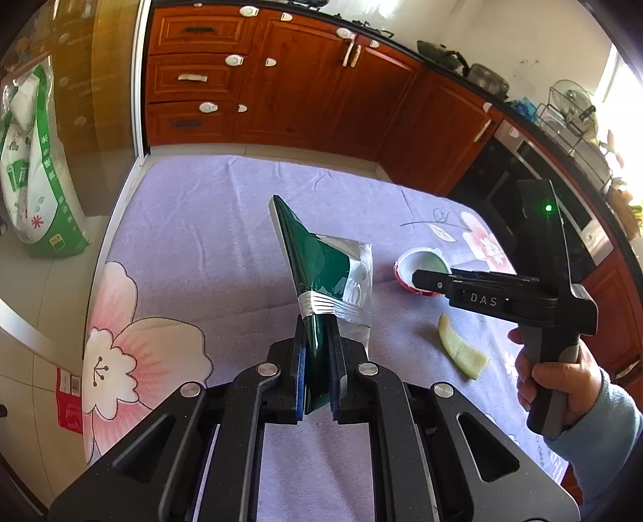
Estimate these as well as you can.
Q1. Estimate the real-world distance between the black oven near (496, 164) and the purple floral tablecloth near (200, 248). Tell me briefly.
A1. Around 0.956 meters, point to point.

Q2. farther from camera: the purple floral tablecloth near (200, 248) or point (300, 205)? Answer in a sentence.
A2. Point (300, 205), it's more distant.

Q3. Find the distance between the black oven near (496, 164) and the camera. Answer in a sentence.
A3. I'd estimate 0.667 meters.

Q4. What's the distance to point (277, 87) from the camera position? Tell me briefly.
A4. 0.840 meters, roughly.

